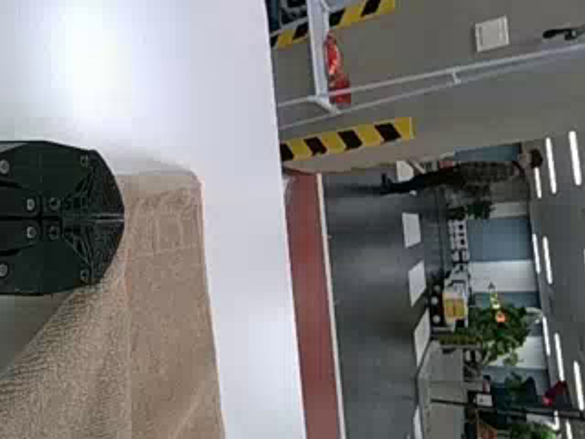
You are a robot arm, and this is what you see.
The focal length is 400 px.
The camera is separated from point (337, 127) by 2.04 metres.
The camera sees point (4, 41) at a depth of 0.21 metres.
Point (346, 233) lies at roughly 3.61 metres from the camera.
